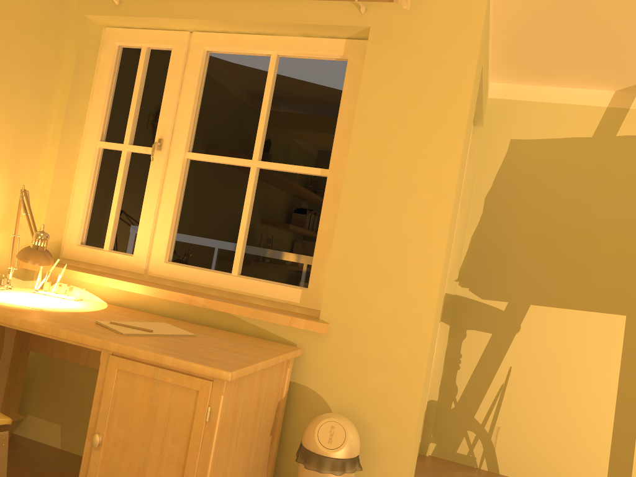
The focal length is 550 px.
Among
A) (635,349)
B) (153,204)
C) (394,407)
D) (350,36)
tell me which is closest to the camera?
(394,407)

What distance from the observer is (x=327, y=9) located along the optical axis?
94.4 inches

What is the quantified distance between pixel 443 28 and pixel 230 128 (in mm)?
1068

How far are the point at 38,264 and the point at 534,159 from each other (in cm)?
282

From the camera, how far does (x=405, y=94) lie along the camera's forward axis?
2.27 metres

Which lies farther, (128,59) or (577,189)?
(577,189)

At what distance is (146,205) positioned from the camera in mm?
2723

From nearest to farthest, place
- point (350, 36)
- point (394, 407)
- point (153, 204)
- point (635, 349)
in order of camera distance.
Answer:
point (394, 407), point (350, 36), point (153, 204), point (635, 349)

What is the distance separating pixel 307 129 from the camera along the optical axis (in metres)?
2.54

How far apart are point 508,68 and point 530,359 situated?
1.75 m

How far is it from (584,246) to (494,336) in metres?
0.77

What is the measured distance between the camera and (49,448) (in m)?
2.59

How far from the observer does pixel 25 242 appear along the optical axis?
107 inches

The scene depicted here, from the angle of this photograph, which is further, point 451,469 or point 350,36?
point 451,469

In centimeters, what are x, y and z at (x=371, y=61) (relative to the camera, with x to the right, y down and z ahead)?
(23, -74, 232)

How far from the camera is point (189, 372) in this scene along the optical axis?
1.69m

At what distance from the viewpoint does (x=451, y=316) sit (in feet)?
11.4

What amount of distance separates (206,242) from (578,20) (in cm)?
204

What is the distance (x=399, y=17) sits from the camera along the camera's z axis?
230 cm

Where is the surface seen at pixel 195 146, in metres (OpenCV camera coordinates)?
(-0.60, -0.45, 2.70)

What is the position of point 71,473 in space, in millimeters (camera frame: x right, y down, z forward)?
(-1060, 1012, 2371)

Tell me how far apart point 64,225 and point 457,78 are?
2.08m

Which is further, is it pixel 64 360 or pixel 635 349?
pixel 635 349
